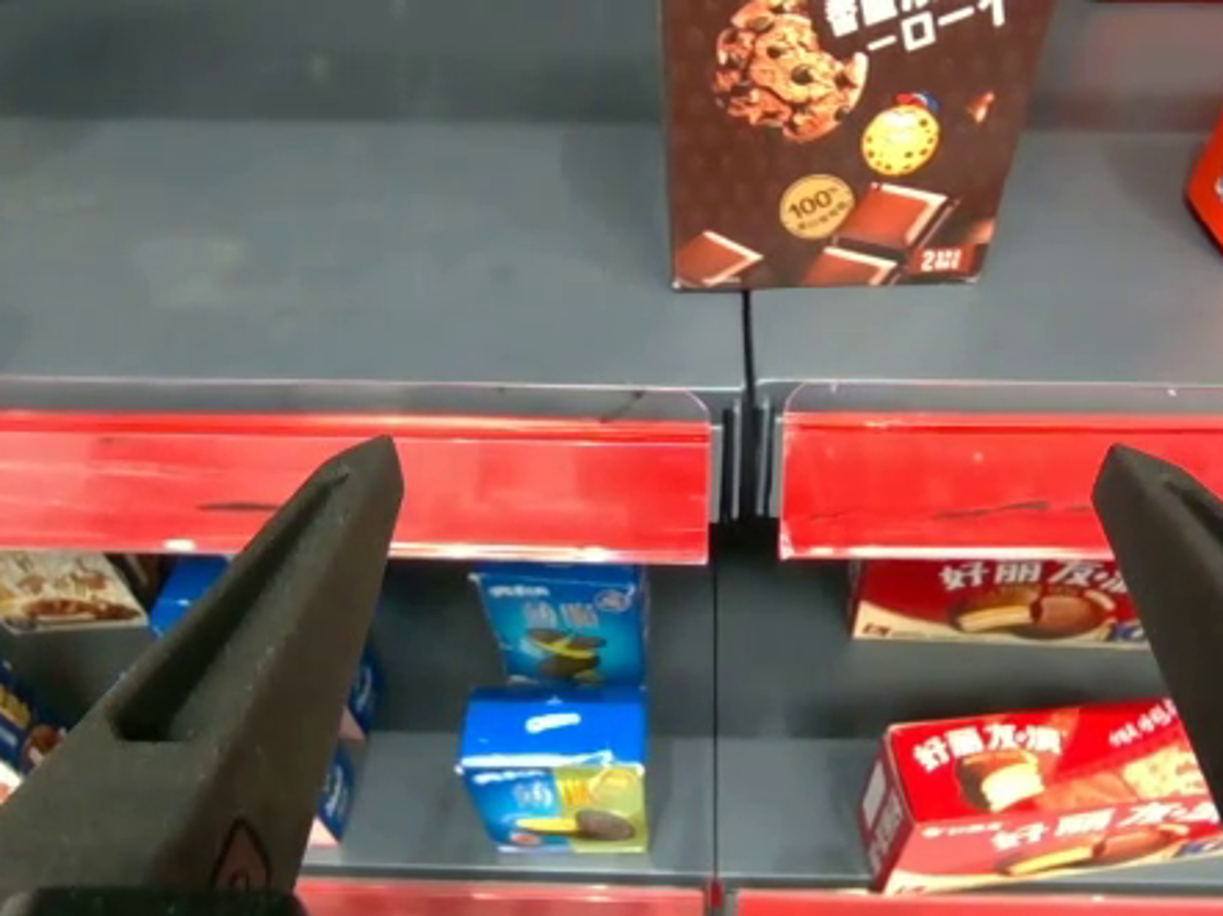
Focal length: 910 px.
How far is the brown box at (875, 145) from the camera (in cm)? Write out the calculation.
Actual size ≈ 8.7 cm
Edge pixels: (670, 145), (1014, 145)
Size in pixels = 1014 - 670 = 344 px
Distance = focal length × actual size / size in pixels = 910 × 8.7 / 344 = 23.0 cm
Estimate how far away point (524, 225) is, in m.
0.290
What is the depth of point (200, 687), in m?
0.082
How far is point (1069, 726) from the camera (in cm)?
48.3
